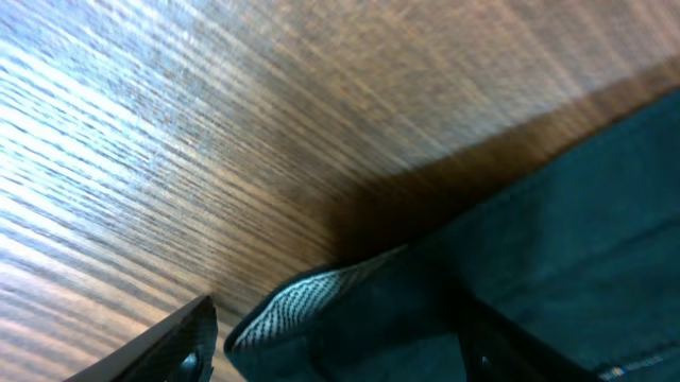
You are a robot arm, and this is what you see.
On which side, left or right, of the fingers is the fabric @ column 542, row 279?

Right

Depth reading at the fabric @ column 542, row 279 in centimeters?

10.0 centimeters

